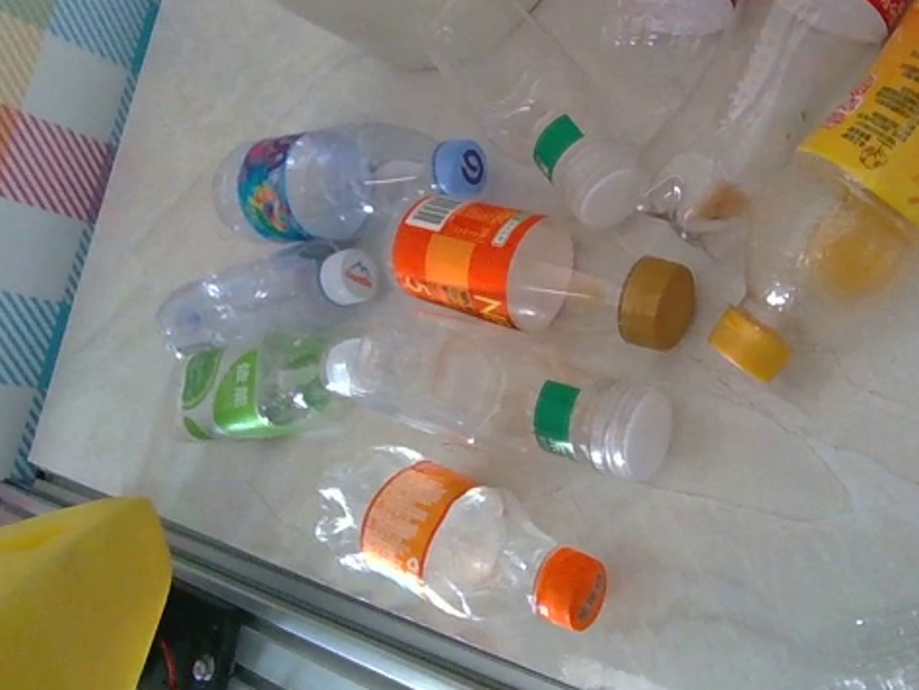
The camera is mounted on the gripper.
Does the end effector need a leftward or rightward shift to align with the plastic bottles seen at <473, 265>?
left
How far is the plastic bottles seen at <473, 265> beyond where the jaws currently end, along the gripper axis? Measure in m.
0.254 m
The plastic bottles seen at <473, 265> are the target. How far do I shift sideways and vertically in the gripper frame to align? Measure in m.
left 0.030 m / down 0.096 m
